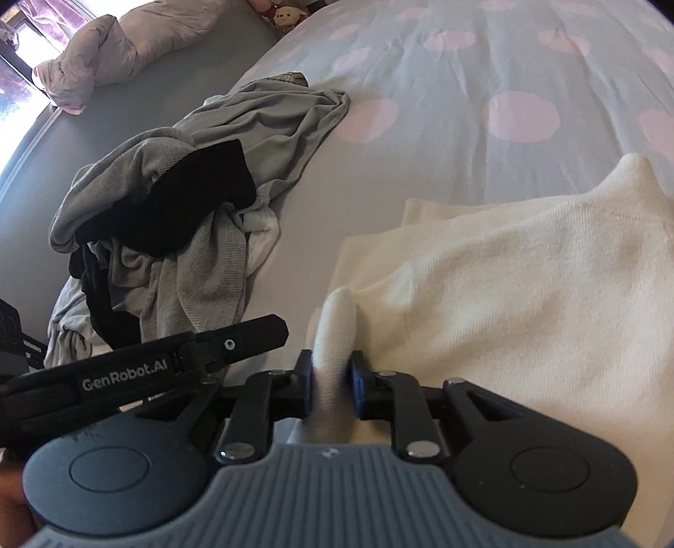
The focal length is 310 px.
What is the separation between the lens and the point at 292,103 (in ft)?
1.053

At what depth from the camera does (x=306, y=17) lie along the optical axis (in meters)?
1.412

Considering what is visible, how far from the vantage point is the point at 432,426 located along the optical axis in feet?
0.213

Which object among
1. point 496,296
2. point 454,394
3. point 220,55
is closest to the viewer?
point 454,394

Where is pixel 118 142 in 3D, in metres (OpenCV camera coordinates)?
(-0.954, -0.632, 1.068)

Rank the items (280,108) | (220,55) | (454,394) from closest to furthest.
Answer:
(454,394)
(280,108)
(220,55)

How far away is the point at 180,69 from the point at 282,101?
4.648 ft

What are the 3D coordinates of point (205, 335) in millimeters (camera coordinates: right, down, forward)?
(-55, 23, 129)

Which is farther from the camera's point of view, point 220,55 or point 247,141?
point 220,55

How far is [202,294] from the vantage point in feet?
0.803

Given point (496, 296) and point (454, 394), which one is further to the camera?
point (496, 296)

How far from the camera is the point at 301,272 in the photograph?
0.795 ft

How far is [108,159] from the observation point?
263mm

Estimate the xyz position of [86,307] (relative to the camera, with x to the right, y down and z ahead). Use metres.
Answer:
(-0.296, 0.029, 0.295)

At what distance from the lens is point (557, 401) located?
10.9 cm

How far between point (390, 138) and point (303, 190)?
9.5 centimetres

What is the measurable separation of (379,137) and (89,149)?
4.475 ft

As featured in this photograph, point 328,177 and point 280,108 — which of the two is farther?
point 280,108

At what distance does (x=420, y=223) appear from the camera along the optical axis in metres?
0.199

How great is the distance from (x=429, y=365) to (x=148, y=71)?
65.75 inches

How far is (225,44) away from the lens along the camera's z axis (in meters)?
1.332

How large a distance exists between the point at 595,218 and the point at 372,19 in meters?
0.593

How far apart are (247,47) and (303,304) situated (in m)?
1.952
